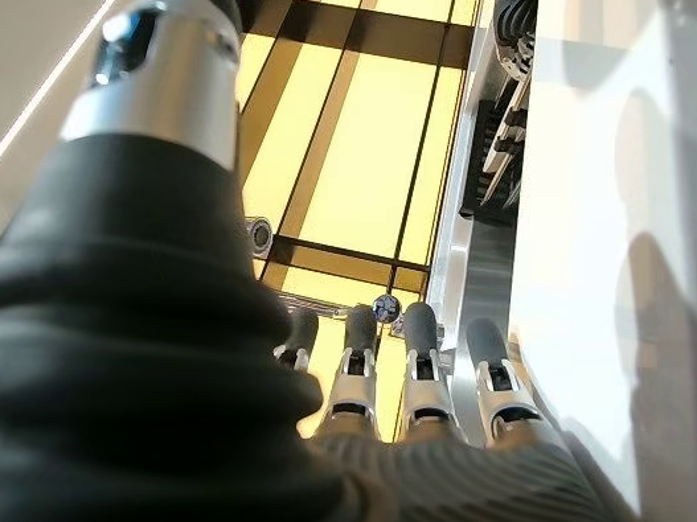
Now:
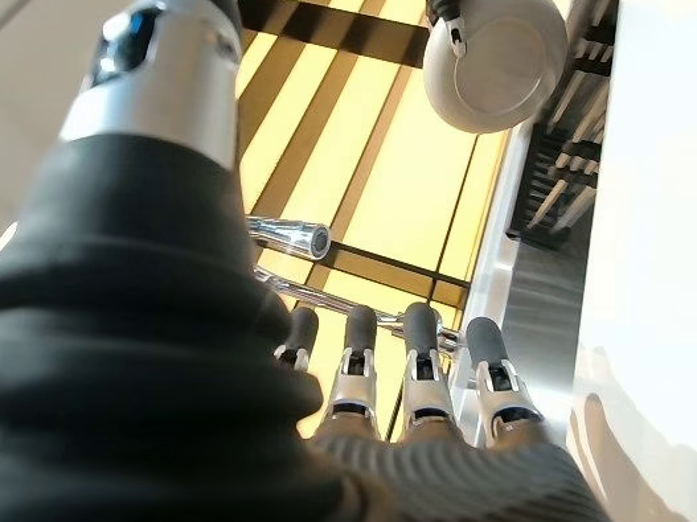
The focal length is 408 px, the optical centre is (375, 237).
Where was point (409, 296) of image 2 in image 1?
[370, 286]
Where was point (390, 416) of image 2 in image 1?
hidden
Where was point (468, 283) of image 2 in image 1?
[428, 267]
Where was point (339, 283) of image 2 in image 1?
[298, 279]
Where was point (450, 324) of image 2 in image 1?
hidden
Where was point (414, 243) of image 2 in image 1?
[372, 231]
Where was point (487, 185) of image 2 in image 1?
[441, 166]
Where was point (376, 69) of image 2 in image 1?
[320, 54]
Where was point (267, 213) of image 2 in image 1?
hidden
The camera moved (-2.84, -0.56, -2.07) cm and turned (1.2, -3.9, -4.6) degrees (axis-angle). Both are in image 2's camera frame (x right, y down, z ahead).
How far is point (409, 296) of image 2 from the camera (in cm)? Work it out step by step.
In image 1: (370, 286)
Lens distortion: small
Corrected for the turn = (370, 286) rotated by (-1.2, 3.9, 4.6) degrees = (394, 295)
Parallax in x = 394 - 409 = -15 px
Pixels from centre = 394 - 375 = 19 px
Depth = (focal length × move right - pixels from centre × move ahead) / parallax = (408 × (-2.84) - 19 × (-2.07)) / (-15) = (-1158.72 - (-39.33)) / (-15) = -1119.39 / (-15) = 74.6 cm
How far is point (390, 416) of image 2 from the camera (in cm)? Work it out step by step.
In image 1: hidden, so can't triangulate
Depth ≈ 66.5 cm
